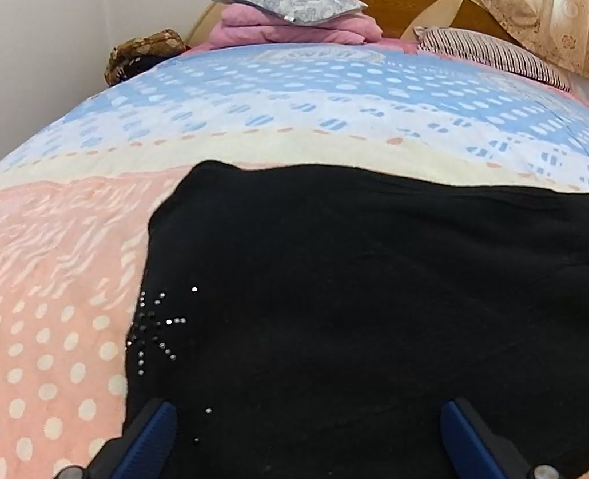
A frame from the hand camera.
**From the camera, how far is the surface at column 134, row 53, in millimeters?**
1293 mm

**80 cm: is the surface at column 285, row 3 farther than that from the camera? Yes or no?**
Yes

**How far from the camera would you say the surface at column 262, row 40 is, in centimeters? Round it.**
108 cm

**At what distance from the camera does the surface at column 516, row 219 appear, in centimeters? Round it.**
16 cm

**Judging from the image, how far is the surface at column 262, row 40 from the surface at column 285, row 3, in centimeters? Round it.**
16 cm

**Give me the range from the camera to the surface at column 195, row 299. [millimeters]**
124 mm

